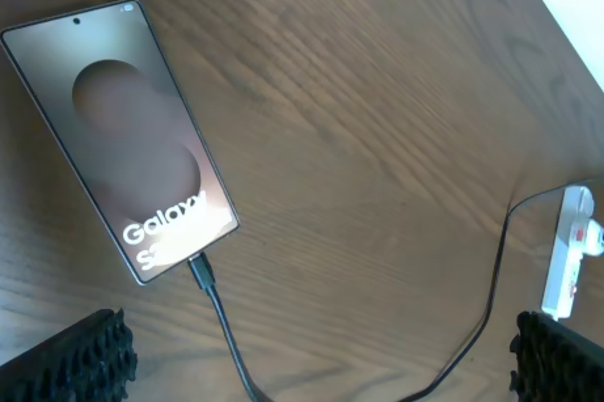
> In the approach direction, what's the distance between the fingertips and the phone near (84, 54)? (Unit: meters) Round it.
0.18
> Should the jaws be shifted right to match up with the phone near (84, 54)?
no
